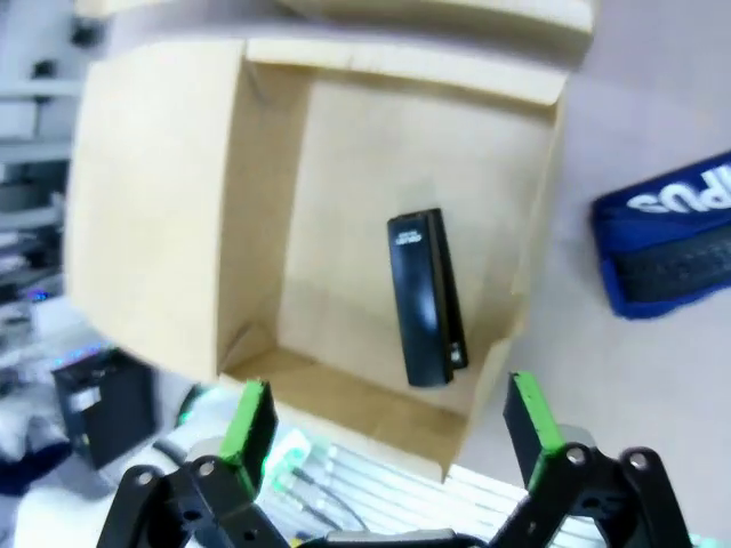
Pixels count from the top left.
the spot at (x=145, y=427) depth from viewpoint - 188.7 cm
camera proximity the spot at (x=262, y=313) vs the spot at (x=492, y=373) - the spot at (x=492, y=373)
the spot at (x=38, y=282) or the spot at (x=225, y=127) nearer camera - the spot at (x=225, y=127)
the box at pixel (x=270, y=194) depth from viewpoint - 29.4 cm
